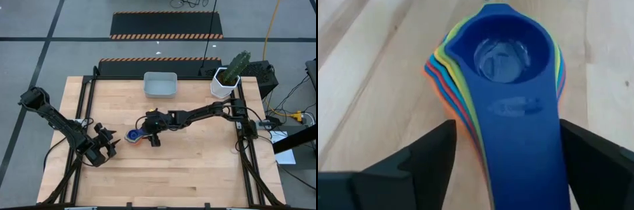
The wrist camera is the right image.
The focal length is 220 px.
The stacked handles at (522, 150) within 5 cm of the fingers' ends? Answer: Yep
